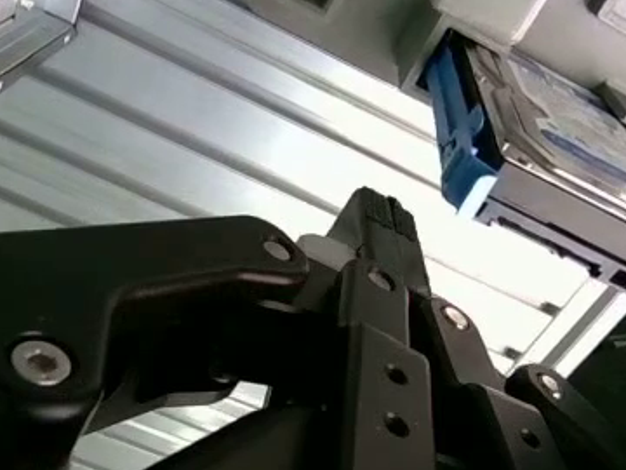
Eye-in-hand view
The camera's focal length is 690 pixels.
If you measured from the camera, how much farther would the point at (578, 30) be than the disk at (569, 129)? Answer: 69 mm
Say which is more distant from the camera: the point at (585, 138) or the point at (364, 206). Answer: the point at (585, 138)
Which one is farther, camera-wise: the point at (279, 244) or the point at (446, 281)? Answer: the point at (446, 281)
Can you tell how far the point at (512, 214) is from the camera? Answer: 205 mm
depth from camera for the point at (39, 159) Answer: 385 mm
